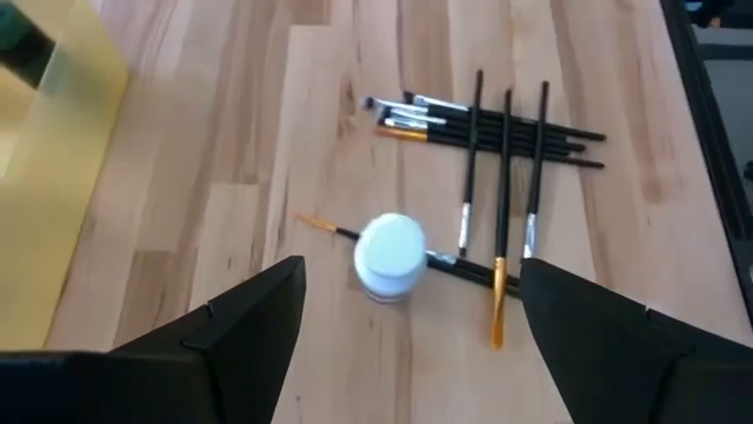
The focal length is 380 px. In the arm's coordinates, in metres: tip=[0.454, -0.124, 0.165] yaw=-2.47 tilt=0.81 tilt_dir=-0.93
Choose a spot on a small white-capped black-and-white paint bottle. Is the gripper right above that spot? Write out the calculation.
Small white-capped black-and-white paint bottle: pixel (390, 254)
Spot straight below the gripper: (388, 346)
Error right in the picture ≈ -0.005 m
Error up in the picture ≈ 0.022 m
Picture right, in the arm's axes = (cos(yaw), sin(yaw)) = (cos(-2.47), sin(-2.47)) = (-0.783, -0.622)
Picture up, in the arm's axes = (-sin(yaw), cos(yaw)) = (0.622, -0.783)
Move = error right × picture right + error up × picture up = -0.005 × (-0.783, -0.622) + 0.022 × (0.622, -0.783) = (0.018, -0.014) m
Target = tip + move = (0.454, -0.124) + (0.018, -0.014) = (0.472, -0.138) m
Length of the move = √(0.018² + (-0.014)²) = 0.023 m
Lined up (within 0.02 m)? 0.023 ≥ 0.02, so no
